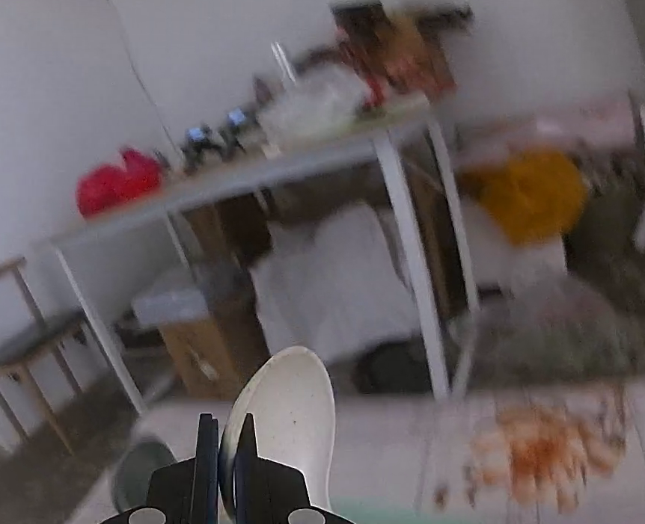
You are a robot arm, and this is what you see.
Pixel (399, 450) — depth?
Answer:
37 cm
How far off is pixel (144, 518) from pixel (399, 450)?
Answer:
33 cm
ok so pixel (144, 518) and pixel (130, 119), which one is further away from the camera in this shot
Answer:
Pixel (130, 119)
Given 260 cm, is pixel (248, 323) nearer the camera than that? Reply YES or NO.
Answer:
YES
